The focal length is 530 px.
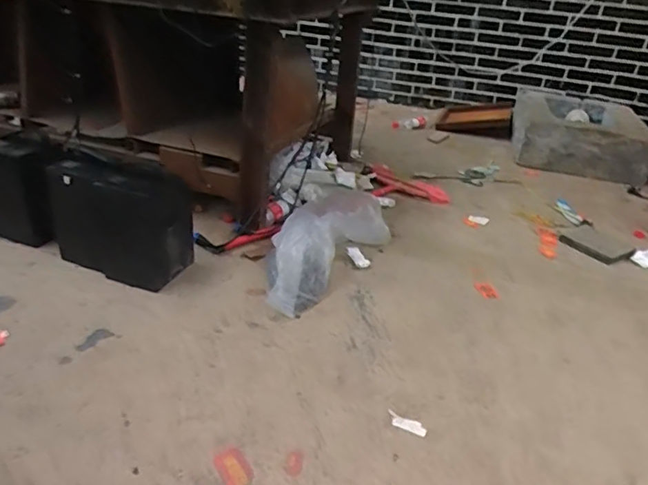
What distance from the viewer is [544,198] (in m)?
2.058

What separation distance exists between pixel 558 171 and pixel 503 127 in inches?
20.34

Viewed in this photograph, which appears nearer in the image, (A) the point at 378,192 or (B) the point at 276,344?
(B) the point at 276,344

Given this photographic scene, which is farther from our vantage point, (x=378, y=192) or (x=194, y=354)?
(x=378, y=192)

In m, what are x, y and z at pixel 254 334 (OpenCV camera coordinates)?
(-0.155, 0.206, 1.190)

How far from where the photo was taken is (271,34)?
1243 mm

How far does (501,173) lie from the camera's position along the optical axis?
227.0cm

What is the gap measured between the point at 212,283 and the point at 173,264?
0.112 metres

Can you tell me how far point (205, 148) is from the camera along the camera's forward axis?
146.3 cm

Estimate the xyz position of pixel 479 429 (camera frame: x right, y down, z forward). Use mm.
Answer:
(295, 355, 1009)

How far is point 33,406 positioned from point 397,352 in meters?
0.726

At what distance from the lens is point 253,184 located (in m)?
1.504

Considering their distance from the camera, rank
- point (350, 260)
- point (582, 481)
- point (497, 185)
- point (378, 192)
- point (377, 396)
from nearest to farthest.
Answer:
point (582, 481) → point (377, 396) → point (350, 260) → point (378, 192) → point (497, 185)

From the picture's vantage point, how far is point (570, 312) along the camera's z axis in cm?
139.6

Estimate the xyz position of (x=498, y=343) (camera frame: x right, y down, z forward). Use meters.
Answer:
(0.414, 0.239, 1.258)

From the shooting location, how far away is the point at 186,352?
3.657 feet

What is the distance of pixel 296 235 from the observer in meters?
1.368

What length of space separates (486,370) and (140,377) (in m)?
0.726

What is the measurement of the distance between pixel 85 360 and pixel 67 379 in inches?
2.18

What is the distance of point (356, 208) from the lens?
1.645 meters

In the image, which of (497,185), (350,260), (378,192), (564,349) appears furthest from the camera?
(497,185)

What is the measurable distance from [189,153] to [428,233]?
2.596 ft
